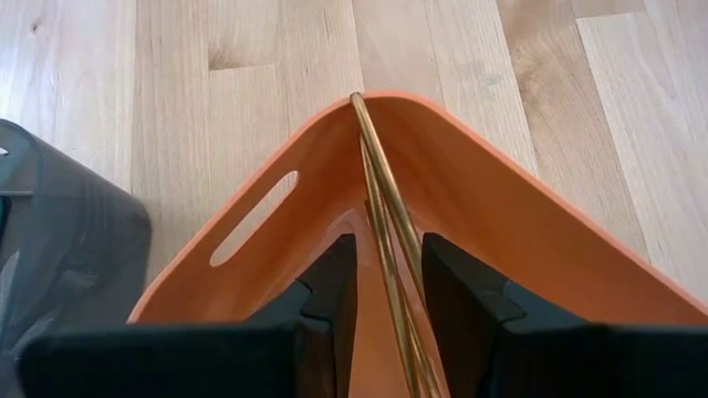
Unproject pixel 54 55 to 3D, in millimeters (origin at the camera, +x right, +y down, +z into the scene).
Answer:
(-195, -94, 234)

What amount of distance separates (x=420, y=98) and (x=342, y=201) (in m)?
0.08

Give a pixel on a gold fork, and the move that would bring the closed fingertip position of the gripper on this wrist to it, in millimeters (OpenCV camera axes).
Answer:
[376, 166], offset (-2, -30, 15)

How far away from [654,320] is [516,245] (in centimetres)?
5.2

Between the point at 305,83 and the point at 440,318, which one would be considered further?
the point at 305,83

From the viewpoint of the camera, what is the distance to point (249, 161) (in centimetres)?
21.4

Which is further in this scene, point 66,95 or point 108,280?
point 66,95

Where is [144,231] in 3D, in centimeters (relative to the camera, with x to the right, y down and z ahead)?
(-11.3, 1.8, 19.5)

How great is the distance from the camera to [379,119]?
0.14 meters

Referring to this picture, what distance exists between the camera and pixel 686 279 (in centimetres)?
19.3

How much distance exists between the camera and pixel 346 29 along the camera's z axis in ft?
0.77

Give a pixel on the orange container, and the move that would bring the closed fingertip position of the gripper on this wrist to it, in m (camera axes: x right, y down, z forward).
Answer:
(499, 199), offset (0.048, -0.018, 0.035)

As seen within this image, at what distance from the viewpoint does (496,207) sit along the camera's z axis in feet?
0.49

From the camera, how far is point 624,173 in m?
0.21

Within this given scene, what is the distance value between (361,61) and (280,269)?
0.14 metres

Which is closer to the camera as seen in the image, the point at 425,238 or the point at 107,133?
the point at 425,238

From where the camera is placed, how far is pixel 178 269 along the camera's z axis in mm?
121

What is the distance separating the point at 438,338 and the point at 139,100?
22.8cm

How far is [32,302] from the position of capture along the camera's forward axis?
12.4cm
